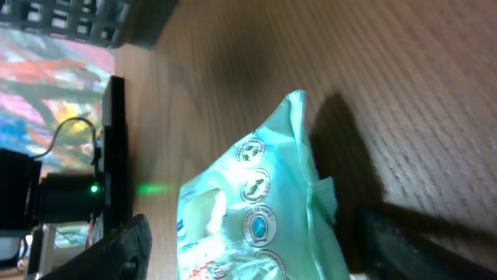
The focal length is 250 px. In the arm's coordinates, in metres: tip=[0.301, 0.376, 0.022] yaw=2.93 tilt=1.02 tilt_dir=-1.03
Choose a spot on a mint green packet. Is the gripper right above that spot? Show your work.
Mint green packet: at (256, 234)
Going straight down, the gripper lands at: (251, 231)
Offset right in the picture ≈ 0.002 m
Offset up in the picture ≈ -0.001 m
Picture right, in the arm's axes = (cos(yaw), sin(yaw)) = (cos(2.93), sin(2.93)) = (-0.978, 0.210)
Picture up, in the arm's axes = (-sin(yaw), cos(yaw)) = (-0.210, -0.978)
Move = offset right × picture right + offset up × picture up = 0.002 × (-0.978, 0.210) + (-0.001) × (-0.210, -0.978) = (-0.002, 0.001) m
Goal = tip + move = (0.301, 0.376) + (-0.002, 0.001) = (0.299, 0.377) m
Distance to move = √((-0.002)² + 0.001²) = 0.002 m
Lined up (within 0.02 m)? 0.002 < 0.02, so yes
